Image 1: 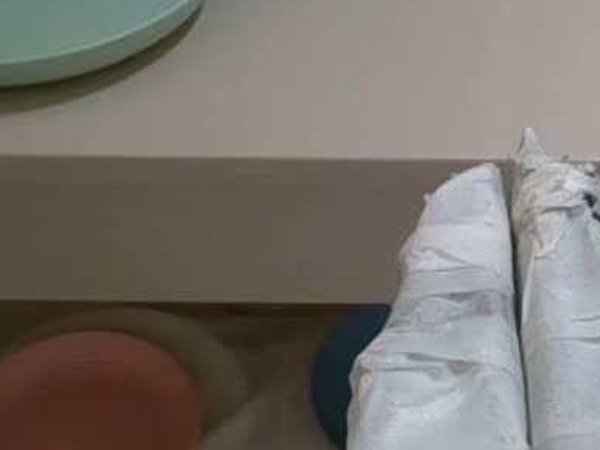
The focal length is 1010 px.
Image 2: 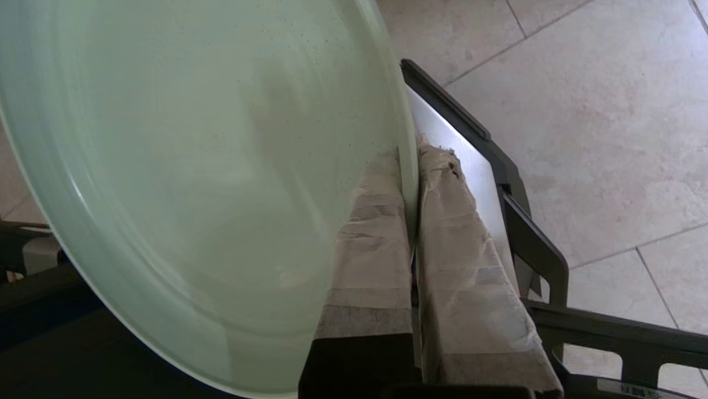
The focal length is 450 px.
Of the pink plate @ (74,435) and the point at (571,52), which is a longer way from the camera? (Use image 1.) The pink plate @ (74,435).
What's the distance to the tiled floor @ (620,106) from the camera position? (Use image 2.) 56.5 cm.
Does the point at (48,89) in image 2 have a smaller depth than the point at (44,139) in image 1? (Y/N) Y.
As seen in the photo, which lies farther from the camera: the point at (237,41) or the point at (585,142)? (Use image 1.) The point at (237,41).
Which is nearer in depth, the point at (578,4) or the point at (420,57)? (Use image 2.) The point at (578,4).
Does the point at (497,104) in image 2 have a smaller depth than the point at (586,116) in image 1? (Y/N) N.
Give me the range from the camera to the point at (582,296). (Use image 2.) 65.1 cm.
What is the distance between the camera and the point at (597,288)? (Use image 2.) 63.9 cm.
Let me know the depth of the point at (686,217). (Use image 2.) 56.2 cm.
